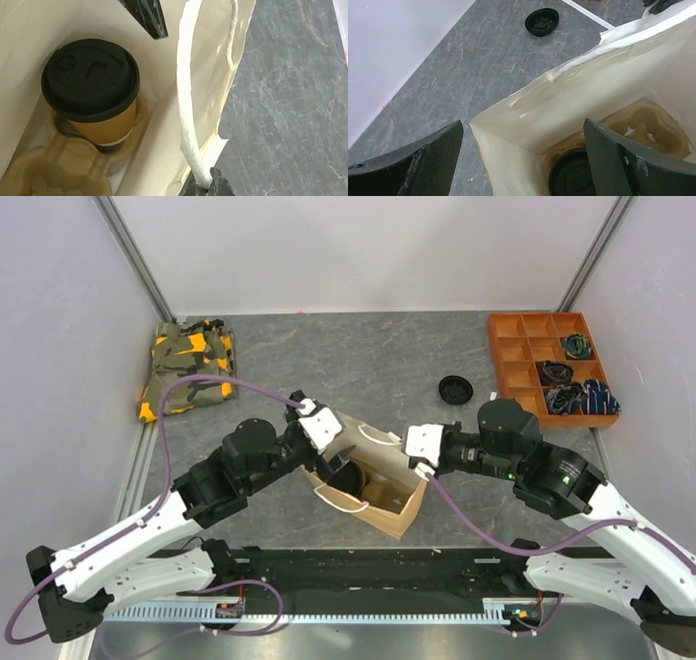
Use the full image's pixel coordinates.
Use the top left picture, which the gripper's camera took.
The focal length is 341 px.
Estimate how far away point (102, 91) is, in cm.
28.6
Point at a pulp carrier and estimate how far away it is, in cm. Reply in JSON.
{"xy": [43, 182], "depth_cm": 35.5}
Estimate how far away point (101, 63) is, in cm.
29.6
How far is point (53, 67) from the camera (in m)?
0.29
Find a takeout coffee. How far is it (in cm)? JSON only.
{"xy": [92, 98], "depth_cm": 28.3}
